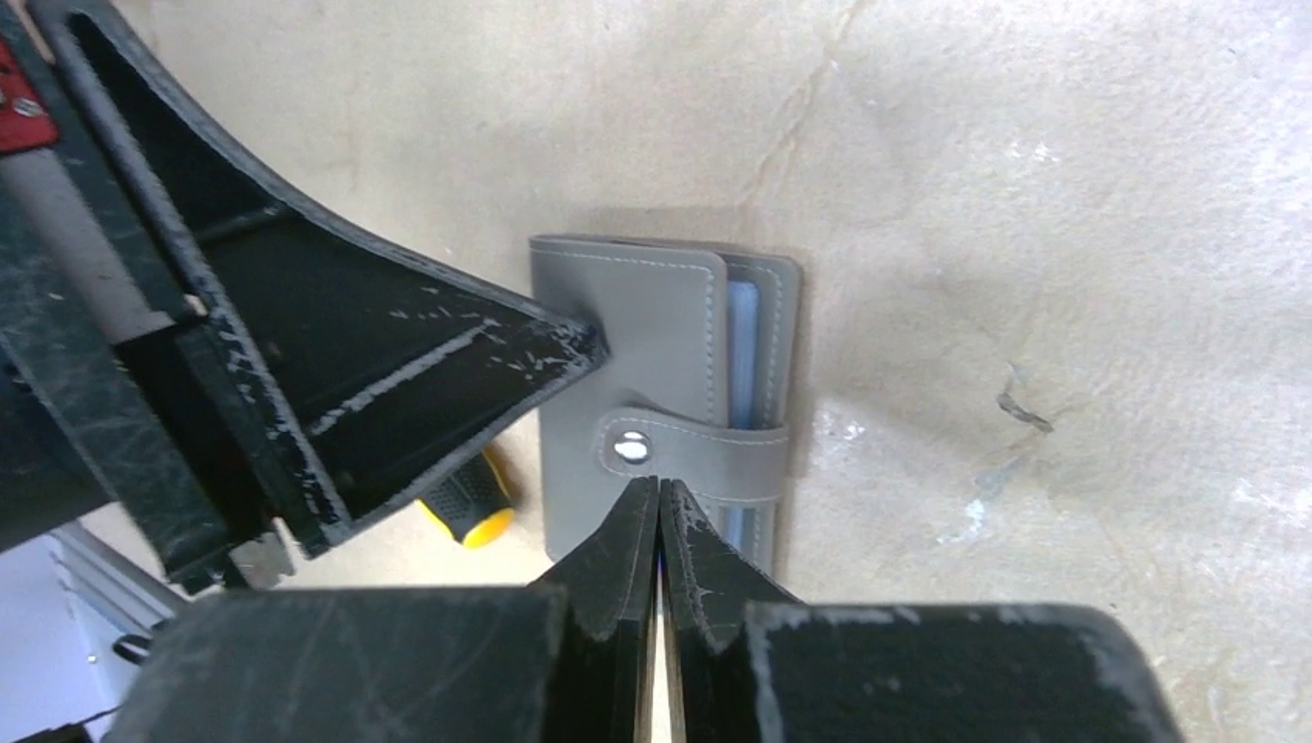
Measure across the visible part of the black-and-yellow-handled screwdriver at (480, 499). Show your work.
True size: about 2.6 cm
Opposite edges: (442, 530), (504, 481)
Size in pixels = sqrt((504 - 442)^2 + (530 - 481)^2) = 79 px
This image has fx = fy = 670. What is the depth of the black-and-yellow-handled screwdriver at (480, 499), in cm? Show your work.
Depth = focal length * true size / size in pixels = 670 * 2.6 / 79 = 22.1 cm
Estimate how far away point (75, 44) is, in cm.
9.9
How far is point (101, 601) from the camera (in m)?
0.584
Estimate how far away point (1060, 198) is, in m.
0.136
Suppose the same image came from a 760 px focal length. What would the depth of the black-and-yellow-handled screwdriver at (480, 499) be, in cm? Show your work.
Depth = focal length * true size / size in pixels = 760 * 2.6 / 79 = 25.0 cm
